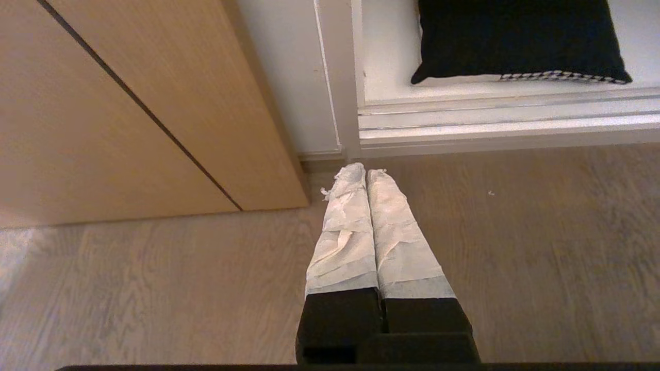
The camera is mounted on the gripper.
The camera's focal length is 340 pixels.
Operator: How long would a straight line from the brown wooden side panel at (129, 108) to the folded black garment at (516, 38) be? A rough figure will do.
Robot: 75 cm.
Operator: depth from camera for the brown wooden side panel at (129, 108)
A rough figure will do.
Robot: 41 cm.
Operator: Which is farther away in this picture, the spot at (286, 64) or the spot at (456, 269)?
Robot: The spot at (456, 269).
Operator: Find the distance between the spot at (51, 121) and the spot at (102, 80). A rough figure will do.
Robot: 13 cm.
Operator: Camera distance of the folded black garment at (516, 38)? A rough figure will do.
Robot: 71 cm.
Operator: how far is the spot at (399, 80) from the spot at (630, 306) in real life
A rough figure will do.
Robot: 65 cm.
